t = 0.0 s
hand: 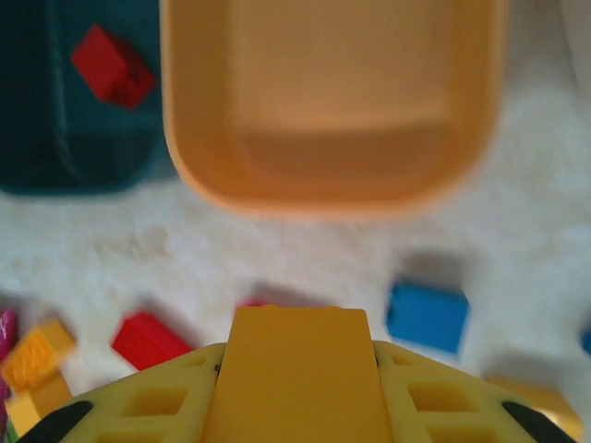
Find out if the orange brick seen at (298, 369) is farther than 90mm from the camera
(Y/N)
N.

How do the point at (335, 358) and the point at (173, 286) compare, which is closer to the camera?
point at (335, 358)

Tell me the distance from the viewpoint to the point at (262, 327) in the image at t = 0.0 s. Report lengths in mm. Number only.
80

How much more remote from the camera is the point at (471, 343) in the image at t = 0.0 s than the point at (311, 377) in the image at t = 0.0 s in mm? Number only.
161

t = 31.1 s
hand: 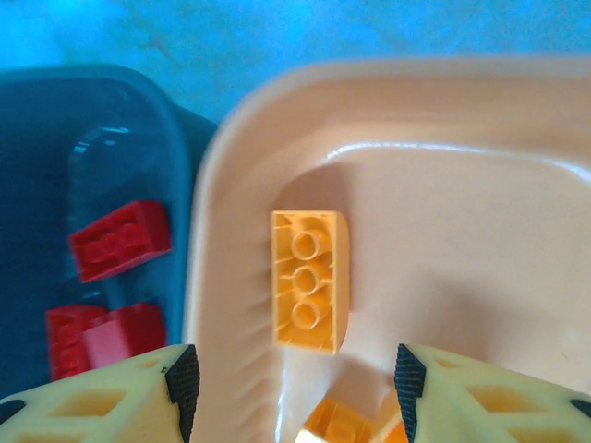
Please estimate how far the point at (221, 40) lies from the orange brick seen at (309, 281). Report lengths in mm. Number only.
146

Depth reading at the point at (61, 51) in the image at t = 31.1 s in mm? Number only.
261

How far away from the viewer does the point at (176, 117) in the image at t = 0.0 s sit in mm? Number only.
197

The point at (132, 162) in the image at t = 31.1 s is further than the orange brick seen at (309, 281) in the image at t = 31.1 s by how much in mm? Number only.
66

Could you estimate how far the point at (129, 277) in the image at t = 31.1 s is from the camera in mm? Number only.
243

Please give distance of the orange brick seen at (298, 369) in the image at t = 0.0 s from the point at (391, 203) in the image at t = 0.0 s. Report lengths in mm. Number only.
120

